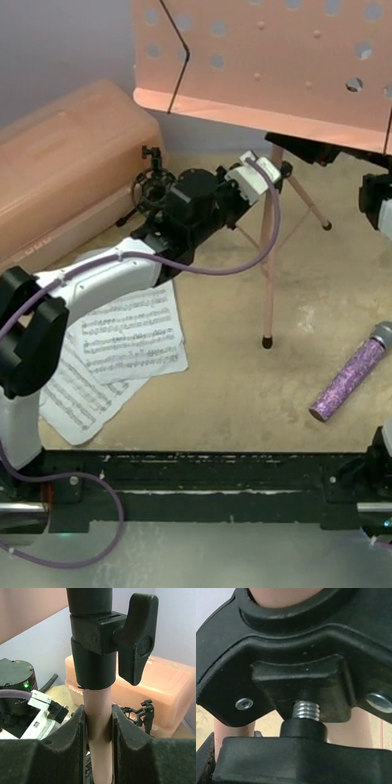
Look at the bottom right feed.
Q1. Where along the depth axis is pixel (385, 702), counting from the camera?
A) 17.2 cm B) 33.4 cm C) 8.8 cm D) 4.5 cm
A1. C

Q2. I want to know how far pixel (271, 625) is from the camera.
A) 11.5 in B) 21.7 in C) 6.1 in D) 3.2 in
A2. D

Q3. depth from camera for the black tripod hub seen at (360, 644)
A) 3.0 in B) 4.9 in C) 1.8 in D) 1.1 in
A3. A

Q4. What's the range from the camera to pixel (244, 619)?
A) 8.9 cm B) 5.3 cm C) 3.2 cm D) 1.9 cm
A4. A

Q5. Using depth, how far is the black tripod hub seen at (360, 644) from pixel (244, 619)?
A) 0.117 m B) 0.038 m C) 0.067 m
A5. B

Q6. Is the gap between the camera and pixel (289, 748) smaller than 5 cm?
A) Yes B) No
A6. B

